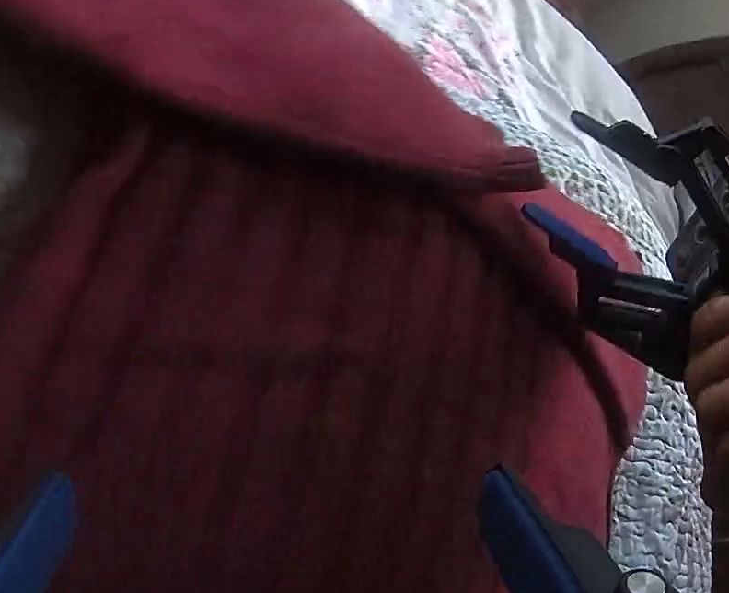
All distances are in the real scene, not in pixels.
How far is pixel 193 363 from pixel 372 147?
0.124m

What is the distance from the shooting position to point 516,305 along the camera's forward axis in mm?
295

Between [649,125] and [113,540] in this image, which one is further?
[649,125]

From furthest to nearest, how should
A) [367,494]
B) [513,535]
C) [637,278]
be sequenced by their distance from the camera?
[637,278]
[367,494]
[513,535]

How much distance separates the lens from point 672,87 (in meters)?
1.434

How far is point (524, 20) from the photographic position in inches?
43.41

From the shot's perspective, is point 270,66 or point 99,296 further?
point 270,66

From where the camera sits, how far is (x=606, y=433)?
369 millimetres

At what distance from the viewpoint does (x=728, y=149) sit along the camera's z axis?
235 millimetres

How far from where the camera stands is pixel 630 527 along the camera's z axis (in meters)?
0.541

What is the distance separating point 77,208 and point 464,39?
34.64 inches

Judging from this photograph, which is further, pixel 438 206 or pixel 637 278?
pixel 637 278

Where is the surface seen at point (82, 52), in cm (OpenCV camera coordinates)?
(-10.5, -9.6, 18.4)

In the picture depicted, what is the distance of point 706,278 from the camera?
282mm

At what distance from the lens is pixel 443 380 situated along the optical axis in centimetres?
24.1

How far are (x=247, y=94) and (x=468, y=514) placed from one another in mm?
203

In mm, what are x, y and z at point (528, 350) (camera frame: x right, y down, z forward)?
(89, 28, 295)

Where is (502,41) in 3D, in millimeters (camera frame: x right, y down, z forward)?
(278, -485, 990)

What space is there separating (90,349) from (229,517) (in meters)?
0.071

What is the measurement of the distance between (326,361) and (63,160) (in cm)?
12.6

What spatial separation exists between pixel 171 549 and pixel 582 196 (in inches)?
21.75

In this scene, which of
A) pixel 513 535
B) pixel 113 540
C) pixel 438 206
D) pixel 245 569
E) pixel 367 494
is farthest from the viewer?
pixel 438 206

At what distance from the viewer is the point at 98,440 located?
15.4 cm
